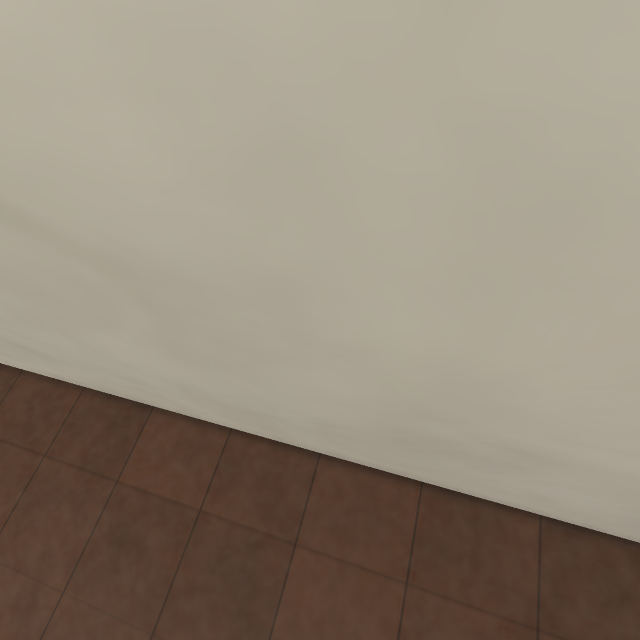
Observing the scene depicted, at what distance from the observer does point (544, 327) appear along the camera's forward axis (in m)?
0.281

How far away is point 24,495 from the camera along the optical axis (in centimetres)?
137.1

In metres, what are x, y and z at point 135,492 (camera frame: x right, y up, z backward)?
(-0.642, -0.601, -1.316)

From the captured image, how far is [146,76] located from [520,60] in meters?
0.170

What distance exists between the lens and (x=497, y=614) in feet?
3.331

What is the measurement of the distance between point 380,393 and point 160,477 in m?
1.121

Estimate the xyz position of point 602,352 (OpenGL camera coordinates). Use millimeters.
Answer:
(216, -25, -288)

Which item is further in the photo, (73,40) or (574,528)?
(574,528)

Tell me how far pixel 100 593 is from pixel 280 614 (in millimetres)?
581

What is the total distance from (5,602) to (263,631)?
858 mm

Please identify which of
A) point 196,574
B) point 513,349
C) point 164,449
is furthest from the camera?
point 164,449

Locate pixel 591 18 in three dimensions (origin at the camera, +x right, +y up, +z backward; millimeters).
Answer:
(89, 98, -123)

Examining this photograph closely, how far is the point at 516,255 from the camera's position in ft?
0.739

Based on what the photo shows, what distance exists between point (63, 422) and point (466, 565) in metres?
1.516

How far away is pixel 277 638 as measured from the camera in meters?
1.062

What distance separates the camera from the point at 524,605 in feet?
3.333

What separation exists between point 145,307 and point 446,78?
0.446 metres

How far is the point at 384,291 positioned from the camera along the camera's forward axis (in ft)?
0.982

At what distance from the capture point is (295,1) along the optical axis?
5.61 inches

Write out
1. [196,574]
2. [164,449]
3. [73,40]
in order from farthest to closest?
[164,449]
[196,574]
[73,40]

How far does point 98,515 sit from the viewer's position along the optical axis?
129.8 cm

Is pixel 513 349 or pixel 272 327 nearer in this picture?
pixel 513 349

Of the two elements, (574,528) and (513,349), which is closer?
(513,349)
